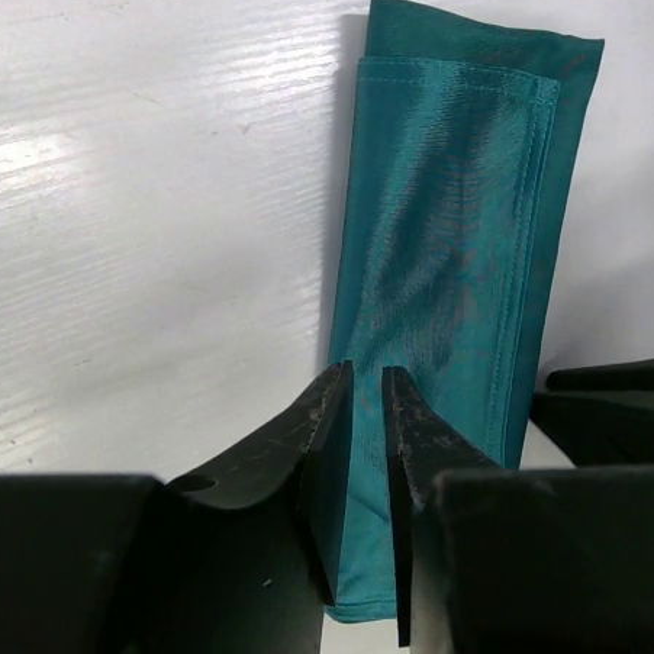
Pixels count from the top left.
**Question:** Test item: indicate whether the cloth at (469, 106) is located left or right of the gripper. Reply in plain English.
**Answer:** It's right for the cloth at (469, 106).

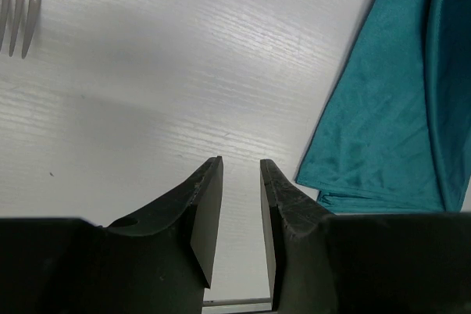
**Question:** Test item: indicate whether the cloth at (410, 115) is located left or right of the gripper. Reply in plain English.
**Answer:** It's right for the cloth at (410, 115).

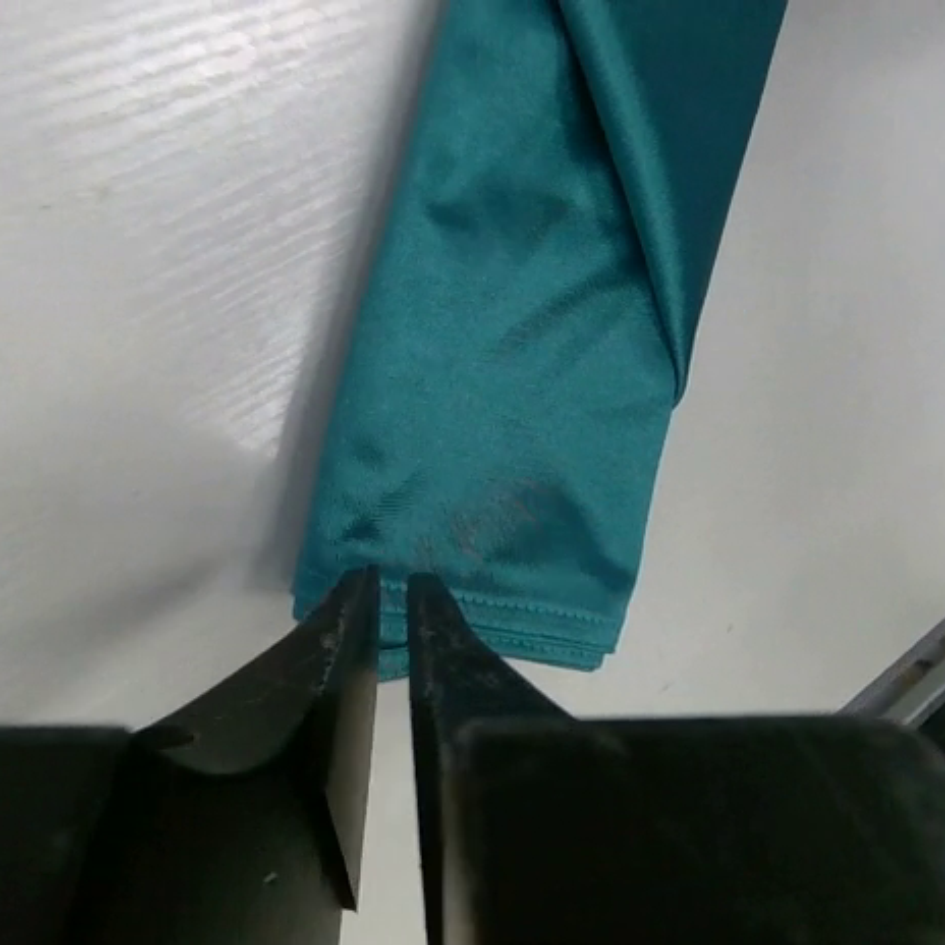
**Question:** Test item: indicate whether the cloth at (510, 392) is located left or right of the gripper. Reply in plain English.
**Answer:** It's right for the cloth at (510, 392).

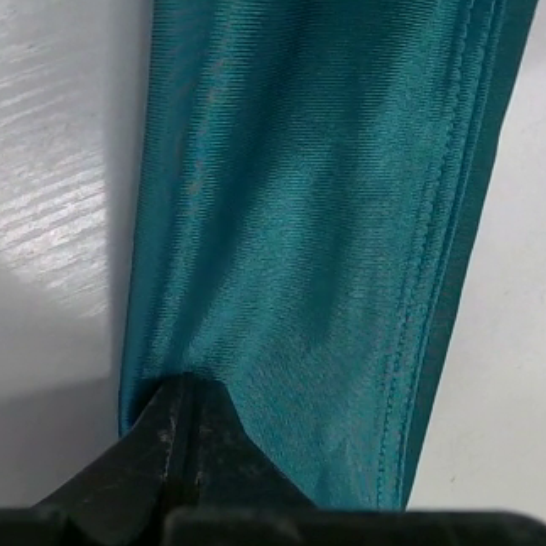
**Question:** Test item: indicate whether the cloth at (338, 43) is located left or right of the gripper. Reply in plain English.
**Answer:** It's right for the cloth at (338, 43).

